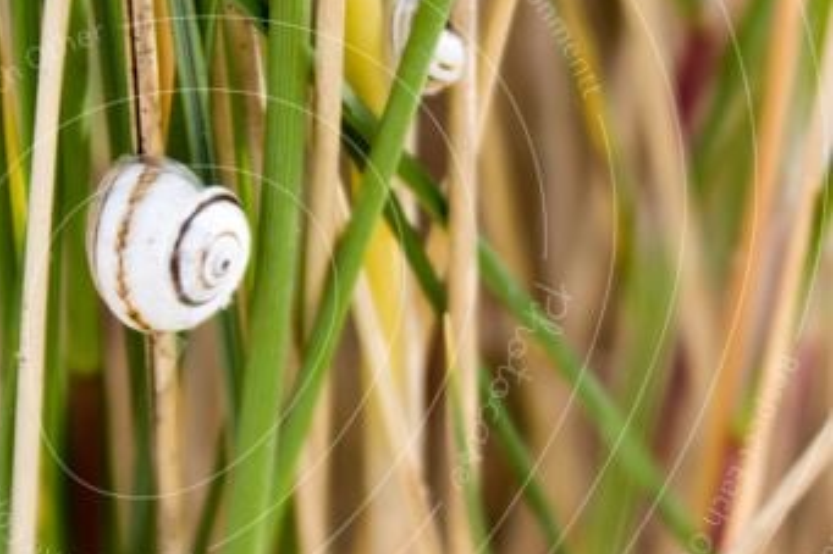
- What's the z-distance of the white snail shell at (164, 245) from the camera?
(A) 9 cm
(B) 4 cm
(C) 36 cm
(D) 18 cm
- (D)
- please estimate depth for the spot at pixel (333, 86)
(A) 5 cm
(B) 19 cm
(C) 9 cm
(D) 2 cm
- (B)
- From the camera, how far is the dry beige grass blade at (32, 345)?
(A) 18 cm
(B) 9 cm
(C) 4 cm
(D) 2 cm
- (A)
